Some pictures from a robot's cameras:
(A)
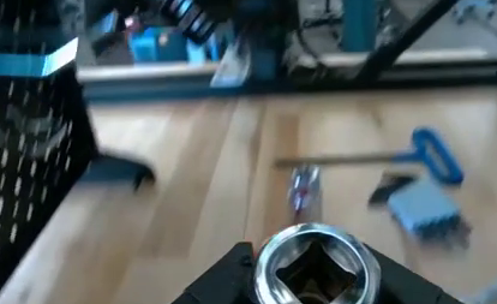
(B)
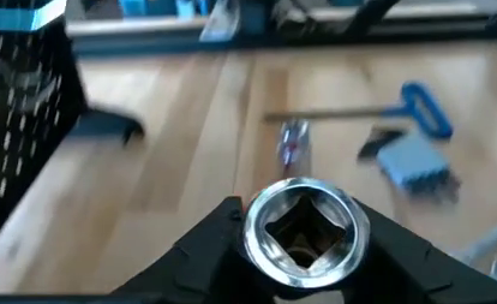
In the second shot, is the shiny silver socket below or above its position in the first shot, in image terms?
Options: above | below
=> above
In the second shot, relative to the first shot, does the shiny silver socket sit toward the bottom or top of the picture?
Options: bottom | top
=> top
